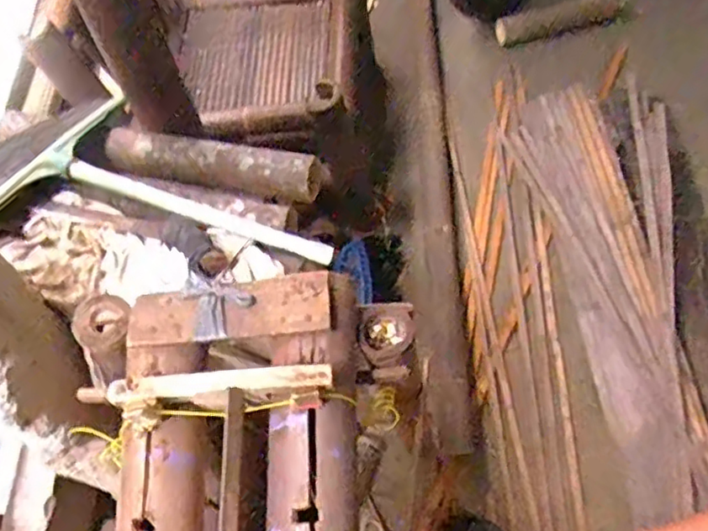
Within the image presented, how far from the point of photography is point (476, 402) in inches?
56.25

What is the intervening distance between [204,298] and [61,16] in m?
0.788

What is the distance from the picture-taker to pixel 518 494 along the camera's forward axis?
137.6cm

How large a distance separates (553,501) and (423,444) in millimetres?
303

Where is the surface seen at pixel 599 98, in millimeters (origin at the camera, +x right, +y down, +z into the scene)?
(655, -445, 1713)

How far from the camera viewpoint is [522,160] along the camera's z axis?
1.662 meters

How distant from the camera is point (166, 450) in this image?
0.539 meters

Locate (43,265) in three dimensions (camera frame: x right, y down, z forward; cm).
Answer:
(-39.3, 0.1, 81.3)

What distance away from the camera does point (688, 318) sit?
1589mm

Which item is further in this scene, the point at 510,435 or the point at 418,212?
the point at 418,212

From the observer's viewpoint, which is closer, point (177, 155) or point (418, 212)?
point (177, 155)

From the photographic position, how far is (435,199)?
1660 mm

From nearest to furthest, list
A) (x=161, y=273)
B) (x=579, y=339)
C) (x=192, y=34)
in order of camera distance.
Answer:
(x=161, y=273) < (x=579, y=339) < (x=192, y=34)

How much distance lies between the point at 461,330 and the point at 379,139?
0.517m

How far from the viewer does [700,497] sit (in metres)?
1.346

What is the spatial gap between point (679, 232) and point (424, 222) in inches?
23.78

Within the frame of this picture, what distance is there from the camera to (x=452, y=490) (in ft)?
4.478

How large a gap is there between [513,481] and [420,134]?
33.96 inches

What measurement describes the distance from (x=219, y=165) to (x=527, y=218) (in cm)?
91.4

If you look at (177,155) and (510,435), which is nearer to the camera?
(177,155)

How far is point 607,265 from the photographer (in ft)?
4.894

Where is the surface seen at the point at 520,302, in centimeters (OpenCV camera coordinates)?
(41.7, 9.3, 160.5)

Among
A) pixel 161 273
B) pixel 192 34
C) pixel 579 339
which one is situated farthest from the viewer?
pixel 192 34
